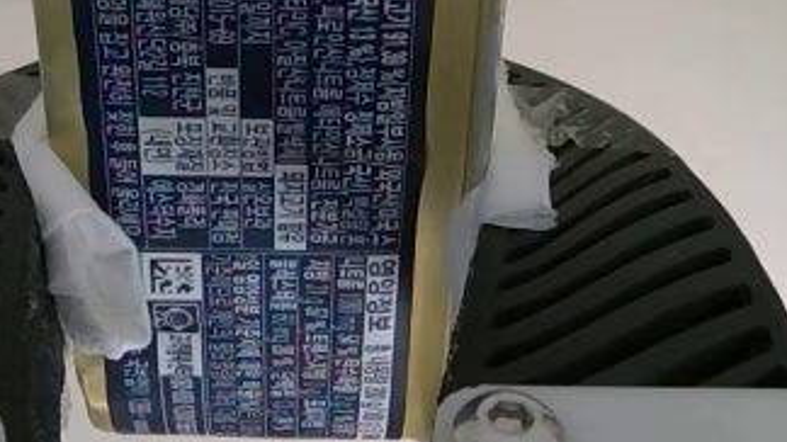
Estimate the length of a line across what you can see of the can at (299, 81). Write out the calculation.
True span ≈ 4.6 cm
Endpoints: (44, 81), (496, 81)
Apparent span = 496 − 44 = 452 px
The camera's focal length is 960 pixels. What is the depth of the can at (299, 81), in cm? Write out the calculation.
Depth = focal length × true span ÷ apparent span = 960 × 4.6 ÷ 452 = 9.8 cm
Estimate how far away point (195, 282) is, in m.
0.105
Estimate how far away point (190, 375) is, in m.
0.109
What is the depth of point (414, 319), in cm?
10.6
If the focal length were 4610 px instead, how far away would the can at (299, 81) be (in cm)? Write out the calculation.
Depth = focal length × true span ÷ apparent span = 4610 × 4.6 ÷ 452 = 46.9 cm
